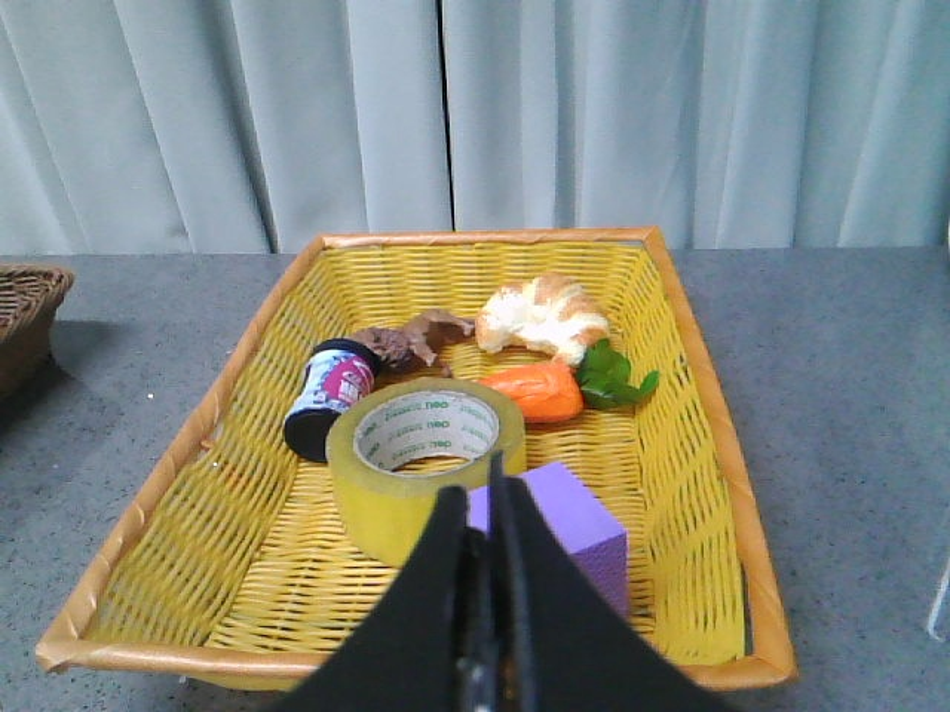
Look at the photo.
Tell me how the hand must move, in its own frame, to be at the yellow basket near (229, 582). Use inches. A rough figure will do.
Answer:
left 5, down 7, forward 8
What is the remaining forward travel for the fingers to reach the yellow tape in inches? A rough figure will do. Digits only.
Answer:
12
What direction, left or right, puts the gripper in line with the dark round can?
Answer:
left
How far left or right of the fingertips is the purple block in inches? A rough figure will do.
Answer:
right 2
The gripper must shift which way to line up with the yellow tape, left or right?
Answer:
left
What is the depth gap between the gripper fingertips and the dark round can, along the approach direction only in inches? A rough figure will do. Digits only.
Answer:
13
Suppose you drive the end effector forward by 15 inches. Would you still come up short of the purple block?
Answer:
nope
